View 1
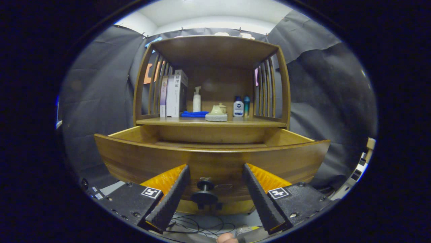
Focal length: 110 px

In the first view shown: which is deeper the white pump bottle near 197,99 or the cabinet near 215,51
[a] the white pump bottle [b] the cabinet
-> [a] the white pump bottle
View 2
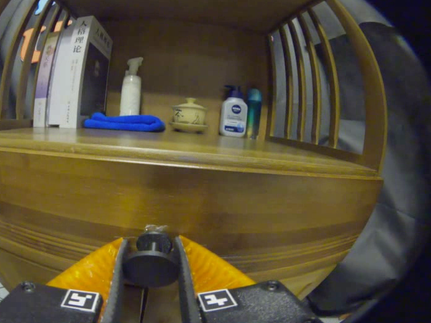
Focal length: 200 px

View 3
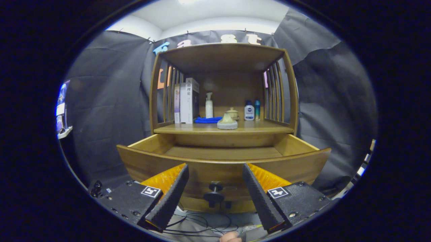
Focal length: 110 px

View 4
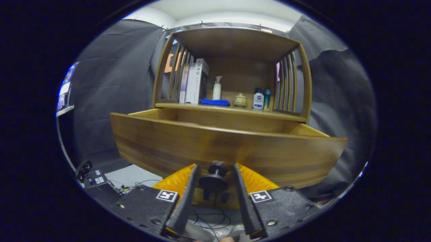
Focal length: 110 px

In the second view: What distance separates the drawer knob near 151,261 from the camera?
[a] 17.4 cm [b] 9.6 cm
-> [b] 9.6 cm
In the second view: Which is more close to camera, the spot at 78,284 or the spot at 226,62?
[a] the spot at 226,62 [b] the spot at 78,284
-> [b] the spot at 78,284
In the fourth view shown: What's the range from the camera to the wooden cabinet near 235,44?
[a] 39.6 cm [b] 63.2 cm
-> [a] 39.6 cm
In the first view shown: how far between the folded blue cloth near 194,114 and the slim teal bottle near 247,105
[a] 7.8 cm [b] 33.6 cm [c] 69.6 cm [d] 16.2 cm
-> [b] 33.6 cm
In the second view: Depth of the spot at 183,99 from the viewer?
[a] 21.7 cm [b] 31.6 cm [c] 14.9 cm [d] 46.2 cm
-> [d] 46.2 cm
